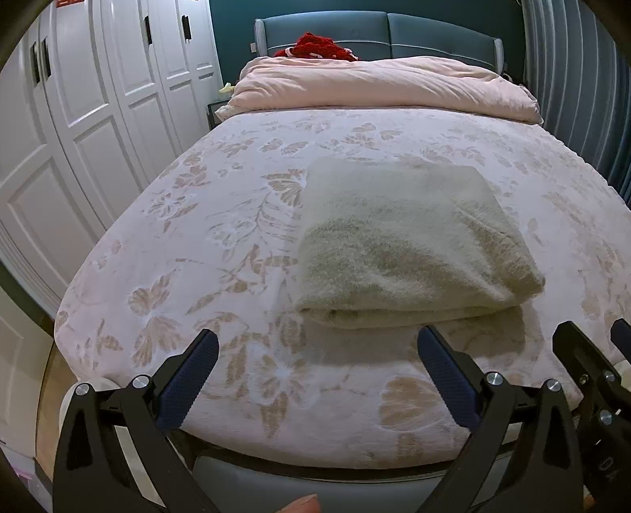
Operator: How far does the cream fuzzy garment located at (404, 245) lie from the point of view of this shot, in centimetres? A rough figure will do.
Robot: I'd estimate 20 cm.
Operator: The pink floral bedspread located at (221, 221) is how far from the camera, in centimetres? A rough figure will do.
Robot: It's 34 cm away.
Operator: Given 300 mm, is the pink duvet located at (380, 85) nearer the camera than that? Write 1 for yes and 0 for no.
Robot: 0
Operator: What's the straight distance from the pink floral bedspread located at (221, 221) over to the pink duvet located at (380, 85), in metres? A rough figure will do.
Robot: Best guess: 0.84 m.
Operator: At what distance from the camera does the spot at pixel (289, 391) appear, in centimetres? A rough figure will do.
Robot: About 18 cm.
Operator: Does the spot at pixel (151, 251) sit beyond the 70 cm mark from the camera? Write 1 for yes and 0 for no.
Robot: 0
